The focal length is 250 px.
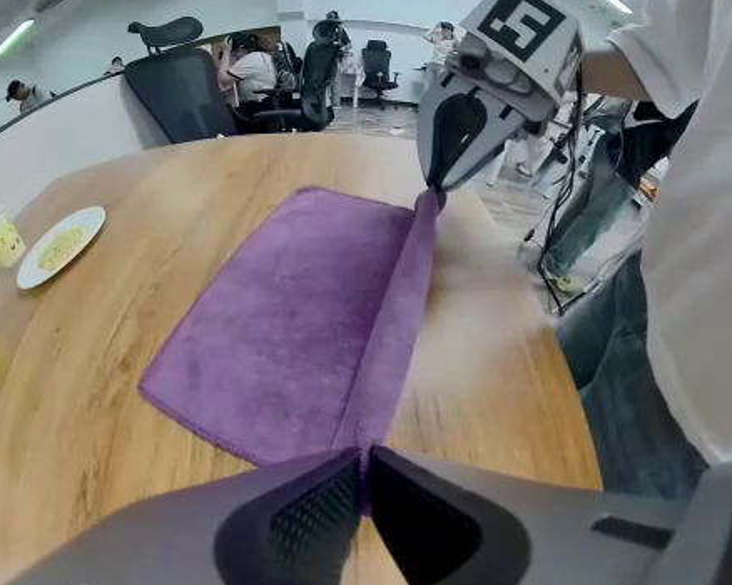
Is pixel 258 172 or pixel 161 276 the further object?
pixel 258 172

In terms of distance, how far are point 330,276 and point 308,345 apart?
6.7 centimetres

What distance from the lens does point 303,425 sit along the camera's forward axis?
13.2cm

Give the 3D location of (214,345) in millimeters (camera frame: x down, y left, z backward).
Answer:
(35, 107, -159)

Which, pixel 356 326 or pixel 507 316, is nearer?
pixel 356 326

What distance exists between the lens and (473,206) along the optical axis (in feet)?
1.075

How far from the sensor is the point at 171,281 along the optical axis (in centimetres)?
19.4

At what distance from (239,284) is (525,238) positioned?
204.2cm

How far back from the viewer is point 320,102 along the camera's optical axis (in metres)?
1.765

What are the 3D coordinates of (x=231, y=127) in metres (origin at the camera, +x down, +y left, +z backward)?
(-0.885, 0.695, -1.137)

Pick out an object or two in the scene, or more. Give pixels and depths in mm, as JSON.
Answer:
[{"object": "towel", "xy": [289, 320], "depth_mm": 179}]

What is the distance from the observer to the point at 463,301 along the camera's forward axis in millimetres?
212

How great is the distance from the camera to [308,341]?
169 mm

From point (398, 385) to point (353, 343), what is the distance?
4.3 centimetres

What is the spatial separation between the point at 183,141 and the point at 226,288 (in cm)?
114.5

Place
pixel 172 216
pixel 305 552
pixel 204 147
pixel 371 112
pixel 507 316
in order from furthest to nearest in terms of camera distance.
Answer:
pixel 371 112 > pixel 204 147 > pixel 172 216 > pixel 507 316 > pixel 305 552

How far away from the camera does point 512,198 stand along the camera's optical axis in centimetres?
216.6

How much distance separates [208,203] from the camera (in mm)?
279
